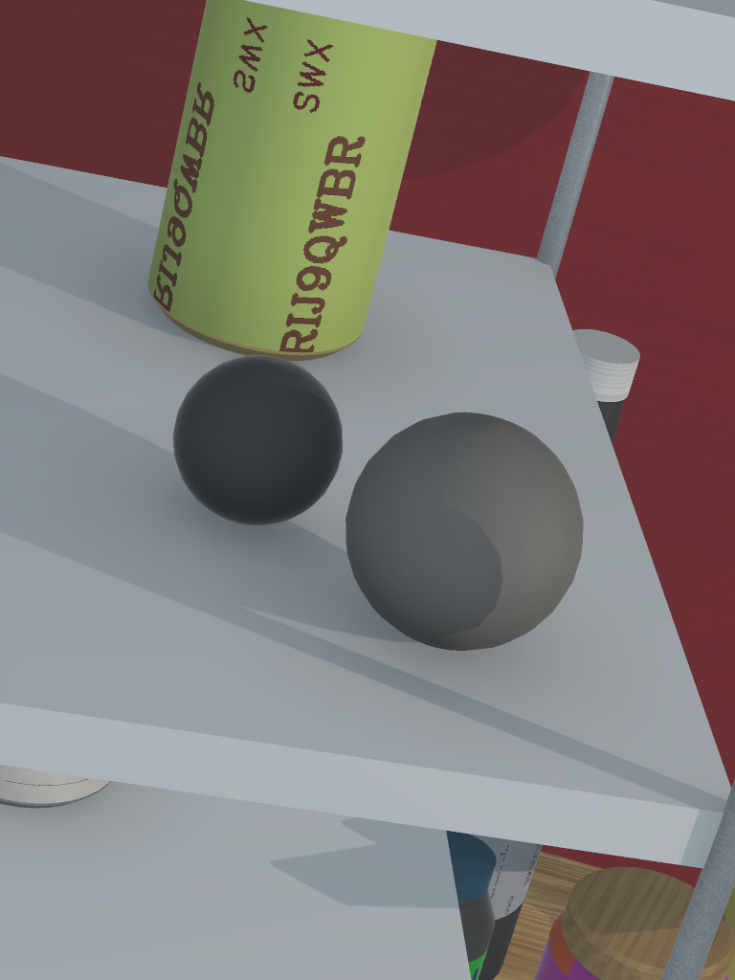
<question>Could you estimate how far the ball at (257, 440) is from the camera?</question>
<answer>59.7 centimetres.</answer>
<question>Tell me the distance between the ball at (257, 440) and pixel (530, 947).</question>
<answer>Somewhere around 57.8 centimetres.</answer>
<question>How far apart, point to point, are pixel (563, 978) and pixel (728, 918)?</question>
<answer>Around 24.5 centimetres.</answer>
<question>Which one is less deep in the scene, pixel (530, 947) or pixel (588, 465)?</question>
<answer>Pixel (588, 465), by the look of it.</answer>
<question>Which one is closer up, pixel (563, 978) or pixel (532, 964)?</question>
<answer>Pixel (563, 978), by the look of it.</answer>
